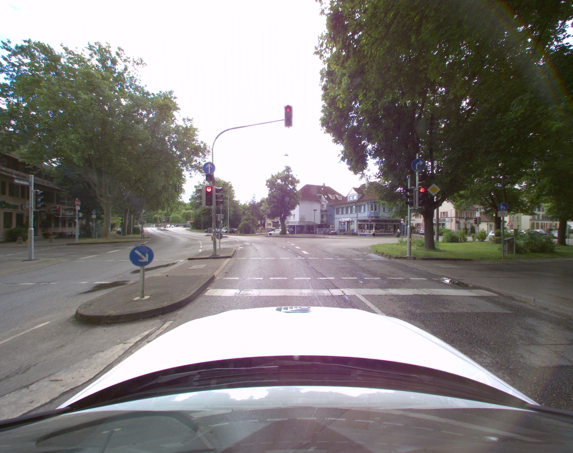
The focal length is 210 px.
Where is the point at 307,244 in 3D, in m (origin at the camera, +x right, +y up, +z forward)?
(1.49, -1.66, 18.46)

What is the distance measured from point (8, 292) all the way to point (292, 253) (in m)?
9.76

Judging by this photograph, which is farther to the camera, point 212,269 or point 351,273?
point 212,269

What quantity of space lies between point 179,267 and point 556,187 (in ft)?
75.6

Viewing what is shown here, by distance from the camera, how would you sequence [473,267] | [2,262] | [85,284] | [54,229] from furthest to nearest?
[54,229], [2,262], [473,267], [85,284]

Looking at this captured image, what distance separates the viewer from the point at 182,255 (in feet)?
39.2

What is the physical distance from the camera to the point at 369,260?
1002cm

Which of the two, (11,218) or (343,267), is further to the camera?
(11,218)

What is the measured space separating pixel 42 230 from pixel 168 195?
47.8 feet

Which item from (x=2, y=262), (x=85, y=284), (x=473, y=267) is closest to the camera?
(x=85, y=284)

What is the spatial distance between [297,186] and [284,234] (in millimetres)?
8736

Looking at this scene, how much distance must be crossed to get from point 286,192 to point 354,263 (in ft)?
91.0

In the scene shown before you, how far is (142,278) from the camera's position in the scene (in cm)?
662

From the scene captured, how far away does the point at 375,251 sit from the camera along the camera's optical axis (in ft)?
42.9

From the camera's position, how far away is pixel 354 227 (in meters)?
48.0

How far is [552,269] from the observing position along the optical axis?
8272 mm

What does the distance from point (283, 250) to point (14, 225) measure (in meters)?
29.1

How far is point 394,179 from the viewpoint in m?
14.5

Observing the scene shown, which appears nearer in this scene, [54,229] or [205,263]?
[205,263]

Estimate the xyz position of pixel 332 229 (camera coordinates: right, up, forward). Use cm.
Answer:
(981, -100, 4969)

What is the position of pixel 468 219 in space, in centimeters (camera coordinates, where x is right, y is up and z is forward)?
(4252, 135, 5120)

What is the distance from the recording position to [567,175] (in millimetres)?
13608

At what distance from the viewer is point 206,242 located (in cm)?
2151
